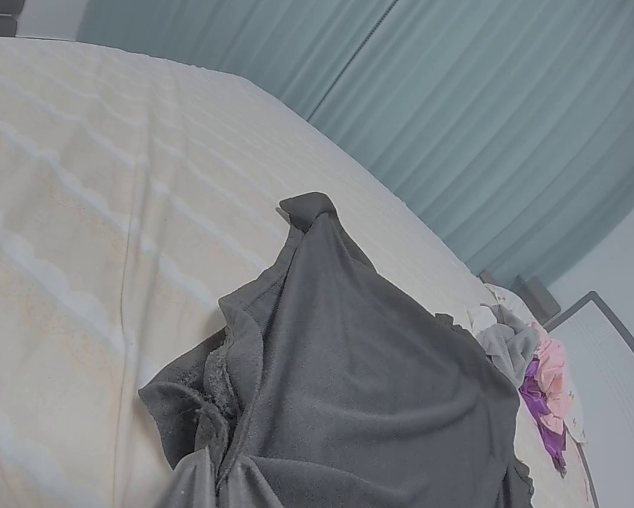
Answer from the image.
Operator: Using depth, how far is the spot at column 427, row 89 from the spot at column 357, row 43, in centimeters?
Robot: Close to 39.8 cm.
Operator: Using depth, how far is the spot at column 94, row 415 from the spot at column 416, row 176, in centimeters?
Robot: Close to 177.7 cm.
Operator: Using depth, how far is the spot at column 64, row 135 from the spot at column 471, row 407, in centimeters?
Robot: Close to 52.5 cm.
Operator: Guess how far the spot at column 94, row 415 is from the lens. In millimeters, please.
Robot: The spot at column 94, row 415 sits about 99 mm away.
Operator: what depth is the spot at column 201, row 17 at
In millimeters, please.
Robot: About 1438 mm from the camera.
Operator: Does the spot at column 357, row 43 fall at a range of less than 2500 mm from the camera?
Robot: Yep.
